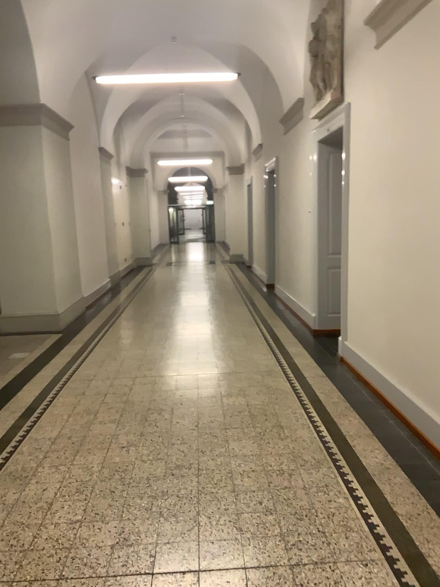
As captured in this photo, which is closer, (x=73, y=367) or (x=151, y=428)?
(x=151, y=428)

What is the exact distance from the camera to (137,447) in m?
3.24

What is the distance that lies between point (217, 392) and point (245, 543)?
194cm

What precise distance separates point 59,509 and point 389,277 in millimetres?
2762

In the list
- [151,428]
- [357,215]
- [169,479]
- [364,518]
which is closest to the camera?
[364,518]

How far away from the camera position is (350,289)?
4.61 meters

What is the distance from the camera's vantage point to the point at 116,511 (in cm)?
255

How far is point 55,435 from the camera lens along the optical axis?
3439 millimetres

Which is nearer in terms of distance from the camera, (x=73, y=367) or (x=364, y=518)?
(x=364, y=518)

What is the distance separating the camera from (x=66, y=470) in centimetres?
298

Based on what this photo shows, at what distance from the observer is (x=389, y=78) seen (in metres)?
3.56

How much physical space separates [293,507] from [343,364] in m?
2.42

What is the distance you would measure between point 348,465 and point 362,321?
70.8 inches

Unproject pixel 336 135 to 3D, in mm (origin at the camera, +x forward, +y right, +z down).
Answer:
(4754, 1145, -1474)

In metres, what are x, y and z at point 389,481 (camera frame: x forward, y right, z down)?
(2.76, 0.96, 1.10)

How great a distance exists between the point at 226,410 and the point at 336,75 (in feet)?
10.8

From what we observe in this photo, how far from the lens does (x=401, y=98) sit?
3400mm

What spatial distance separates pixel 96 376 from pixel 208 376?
1.07 m

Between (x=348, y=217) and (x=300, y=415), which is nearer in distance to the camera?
(x=300, y=415)

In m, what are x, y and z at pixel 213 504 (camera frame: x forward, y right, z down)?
(2.57, -0.03, 1.14)

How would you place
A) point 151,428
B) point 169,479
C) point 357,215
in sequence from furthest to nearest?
point 357,215 > point 151,428 > point 169,479

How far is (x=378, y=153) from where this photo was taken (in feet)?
12.7

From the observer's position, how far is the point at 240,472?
2.88 meters
